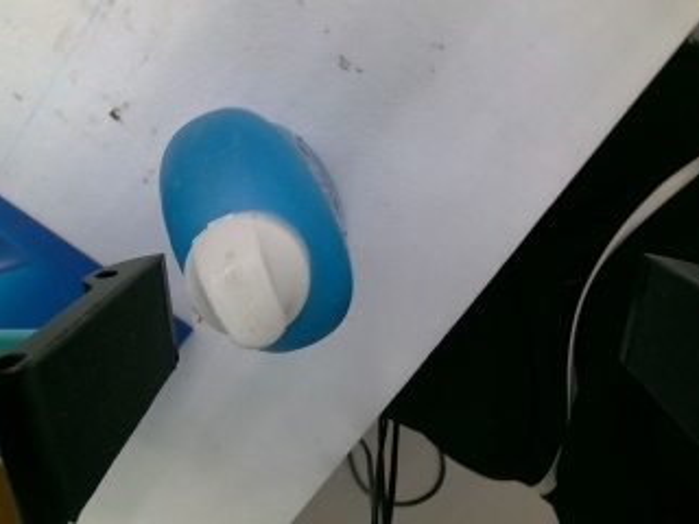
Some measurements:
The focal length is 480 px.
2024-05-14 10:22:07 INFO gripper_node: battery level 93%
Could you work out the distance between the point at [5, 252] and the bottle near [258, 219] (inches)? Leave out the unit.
8.1
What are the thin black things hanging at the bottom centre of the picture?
Black cables
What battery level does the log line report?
93%
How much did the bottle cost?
I can't tell the bottle's price from this photo.
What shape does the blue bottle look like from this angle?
It looks like a rounded oval from this angle.
